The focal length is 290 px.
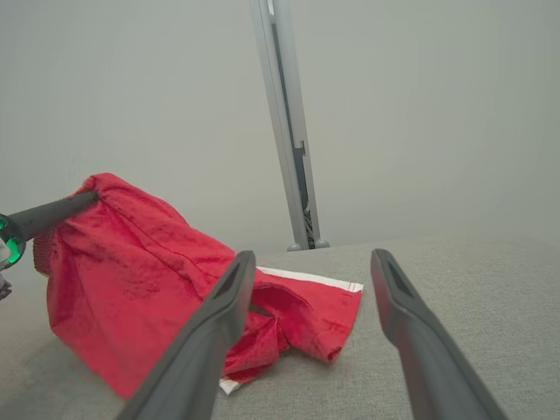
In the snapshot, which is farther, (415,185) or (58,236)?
(415,185)

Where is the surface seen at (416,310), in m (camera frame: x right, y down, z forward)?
(0.037, 0.027, 0.074)

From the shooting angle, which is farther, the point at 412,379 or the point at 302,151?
the point at 302,151

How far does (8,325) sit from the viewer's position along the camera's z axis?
395mm

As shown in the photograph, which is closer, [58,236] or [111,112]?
[58,236]

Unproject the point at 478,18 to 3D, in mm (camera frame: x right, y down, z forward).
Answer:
(383, -373, 509)

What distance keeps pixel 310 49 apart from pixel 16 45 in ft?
2.040

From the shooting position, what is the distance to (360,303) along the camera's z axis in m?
0.294

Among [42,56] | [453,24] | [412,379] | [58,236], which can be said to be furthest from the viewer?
[42,56]

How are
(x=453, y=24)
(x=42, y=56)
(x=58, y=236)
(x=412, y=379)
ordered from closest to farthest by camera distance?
1. (x=412, y=379)
2. (x=58, y=236)
3. (x=453, y=24)
4. (x=42, y=56)

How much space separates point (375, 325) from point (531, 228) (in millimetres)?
636

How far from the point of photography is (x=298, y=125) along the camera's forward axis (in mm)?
638

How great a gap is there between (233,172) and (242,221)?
126mm

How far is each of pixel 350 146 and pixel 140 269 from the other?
505 mm

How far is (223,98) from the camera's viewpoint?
63.1 centimetres

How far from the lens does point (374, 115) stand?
0.602m

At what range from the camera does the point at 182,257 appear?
0.261m

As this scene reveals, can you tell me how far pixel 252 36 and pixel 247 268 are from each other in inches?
24.20

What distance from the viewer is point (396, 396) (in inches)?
7.73

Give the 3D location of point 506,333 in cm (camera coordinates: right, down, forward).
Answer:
(19.2, 10.6, 22.4)

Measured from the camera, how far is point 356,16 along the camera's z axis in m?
0.546

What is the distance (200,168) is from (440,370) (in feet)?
2.232

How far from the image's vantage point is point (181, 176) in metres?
0.701
